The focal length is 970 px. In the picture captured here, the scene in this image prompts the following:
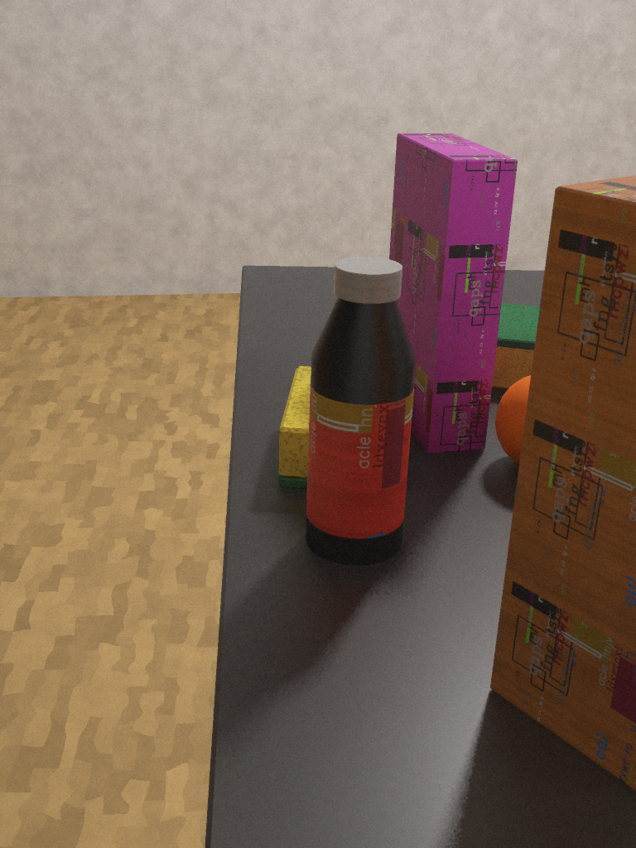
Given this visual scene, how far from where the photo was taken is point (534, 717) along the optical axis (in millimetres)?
371

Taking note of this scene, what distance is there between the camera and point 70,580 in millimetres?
1686

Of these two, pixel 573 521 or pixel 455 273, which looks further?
pixel 455 273

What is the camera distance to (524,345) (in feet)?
2.174

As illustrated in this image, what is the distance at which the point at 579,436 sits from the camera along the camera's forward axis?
32.2 cm

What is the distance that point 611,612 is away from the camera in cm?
32.9

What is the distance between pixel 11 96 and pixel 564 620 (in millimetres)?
2944

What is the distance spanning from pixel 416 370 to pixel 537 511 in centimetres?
25.6

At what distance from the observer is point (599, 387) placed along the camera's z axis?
0.311m

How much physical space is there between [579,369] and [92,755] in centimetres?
116.3

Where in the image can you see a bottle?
[360, 417]

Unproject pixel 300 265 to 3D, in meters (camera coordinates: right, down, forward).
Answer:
(-0.060, -0.532, 3.272)

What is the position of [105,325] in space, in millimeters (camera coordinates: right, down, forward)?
(-637, -295, 2925)

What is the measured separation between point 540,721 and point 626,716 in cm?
4.2

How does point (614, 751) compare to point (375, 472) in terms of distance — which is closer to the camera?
point (614, 751)

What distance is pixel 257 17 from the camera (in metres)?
2.933

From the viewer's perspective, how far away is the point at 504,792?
13.31 inches

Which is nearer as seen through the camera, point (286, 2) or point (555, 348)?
point (555, 348)
